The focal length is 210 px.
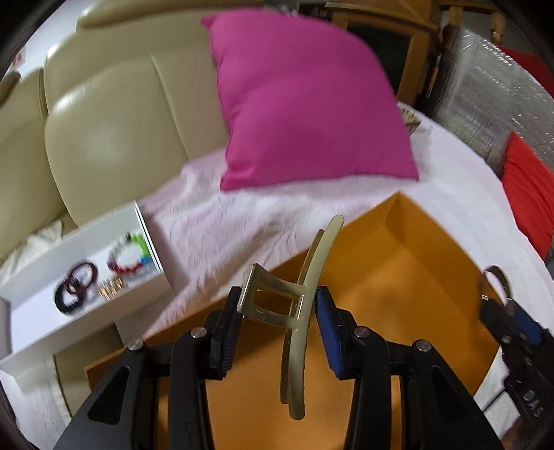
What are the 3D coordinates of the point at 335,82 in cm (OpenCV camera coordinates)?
(8.6, -21.1, 25.5)

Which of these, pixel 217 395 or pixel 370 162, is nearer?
pixel 217 395

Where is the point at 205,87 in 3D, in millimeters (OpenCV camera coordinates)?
(-117, -229, 287)

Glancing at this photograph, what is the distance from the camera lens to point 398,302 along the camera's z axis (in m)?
0.186

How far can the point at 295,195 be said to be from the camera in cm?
29.5

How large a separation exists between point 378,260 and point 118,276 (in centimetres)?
30.1

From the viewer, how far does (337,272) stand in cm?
21.2

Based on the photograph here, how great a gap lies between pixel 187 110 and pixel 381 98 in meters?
0.330

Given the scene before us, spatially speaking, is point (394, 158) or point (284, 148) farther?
point (394, 158)

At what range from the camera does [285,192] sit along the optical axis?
29.8 cm

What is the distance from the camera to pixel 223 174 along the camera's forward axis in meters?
0.307

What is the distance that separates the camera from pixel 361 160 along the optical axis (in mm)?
304

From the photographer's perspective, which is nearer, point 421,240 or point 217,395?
point 217,395

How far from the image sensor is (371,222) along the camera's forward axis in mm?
218

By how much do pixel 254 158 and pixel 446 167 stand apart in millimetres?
479

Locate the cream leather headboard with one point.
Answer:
(103, 138)

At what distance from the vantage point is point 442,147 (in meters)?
0.406

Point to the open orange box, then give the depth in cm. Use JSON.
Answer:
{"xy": [417, 277], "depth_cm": 20.3}

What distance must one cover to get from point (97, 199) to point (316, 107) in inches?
13.88
